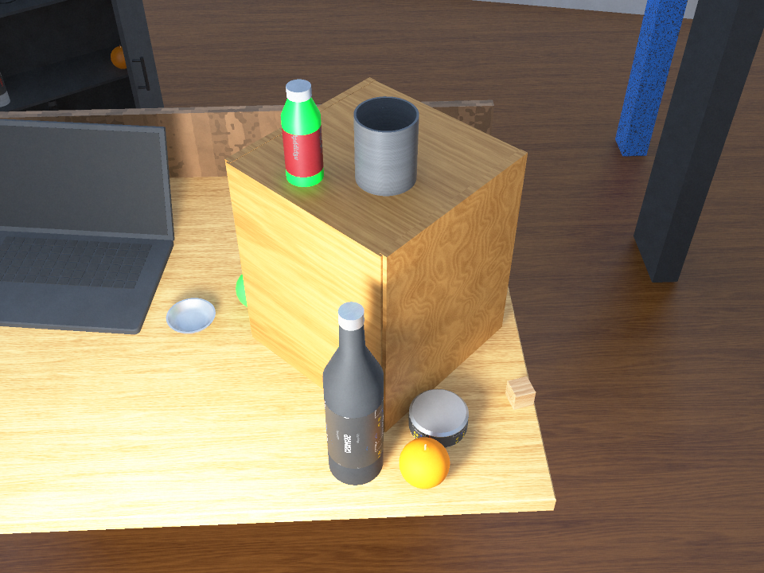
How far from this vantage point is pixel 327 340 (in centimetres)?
118.2

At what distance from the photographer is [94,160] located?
1446 millimetres

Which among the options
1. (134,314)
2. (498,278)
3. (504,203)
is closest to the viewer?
(504,203)

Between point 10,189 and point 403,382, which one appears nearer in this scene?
point 403,382

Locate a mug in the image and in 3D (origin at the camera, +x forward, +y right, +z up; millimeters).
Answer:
[386, 150], at (1017, 5, 163)

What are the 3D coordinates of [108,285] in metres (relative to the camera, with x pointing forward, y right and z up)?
(1.416, -0.456, 0.002)

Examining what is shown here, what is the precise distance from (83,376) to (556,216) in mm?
1935

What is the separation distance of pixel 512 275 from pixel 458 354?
1.419 meters

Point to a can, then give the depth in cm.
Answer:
[438,416], 119.5 cm

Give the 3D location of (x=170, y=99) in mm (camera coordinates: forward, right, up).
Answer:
(3400, -847, 751)

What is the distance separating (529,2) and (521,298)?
1976 mm

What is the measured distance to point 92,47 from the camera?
3015 mm

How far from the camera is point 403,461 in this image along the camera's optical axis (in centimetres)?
112.7

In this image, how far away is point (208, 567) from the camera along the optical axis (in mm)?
1959

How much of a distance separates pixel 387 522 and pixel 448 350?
92.8 centimetres

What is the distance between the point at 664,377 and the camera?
2.369 m

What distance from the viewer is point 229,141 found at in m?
1.598

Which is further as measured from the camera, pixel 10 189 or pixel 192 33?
pixel 192 33

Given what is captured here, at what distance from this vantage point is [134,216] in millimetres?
1485
